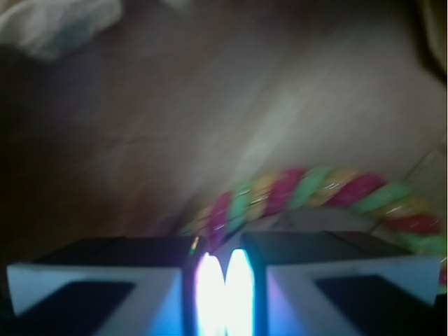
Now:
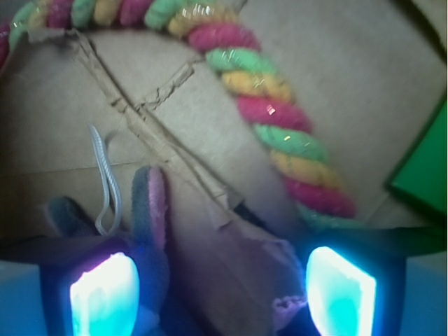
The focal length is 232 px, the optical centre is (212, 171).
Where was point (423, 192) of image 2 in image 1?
out of view
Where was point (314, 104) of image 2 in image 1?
out of view
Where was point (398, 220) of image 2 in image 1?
out of view
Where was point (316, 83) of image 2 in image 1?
out of view
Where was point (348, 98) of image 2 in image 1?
out of view
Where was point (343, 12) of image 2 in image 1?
out of view
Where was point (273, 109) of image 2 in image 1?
out of view
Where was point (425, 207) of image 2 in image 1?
out of view
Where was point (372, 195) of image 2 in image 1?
out of view
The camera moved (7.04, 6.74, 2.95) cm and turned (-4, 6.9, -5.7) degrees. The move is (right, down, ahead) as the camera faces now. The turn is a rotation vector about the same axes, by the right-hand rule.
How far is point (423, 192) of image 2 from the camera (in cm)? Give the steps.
Match in image 1: out of view, so can't triangulate
Depth by eye ≈ 7.2 cm
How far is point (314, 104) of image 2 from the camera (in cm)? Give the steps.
Match in image 1: out of view, so can't triangulate
Depth by eye ≈ 8.5 cm
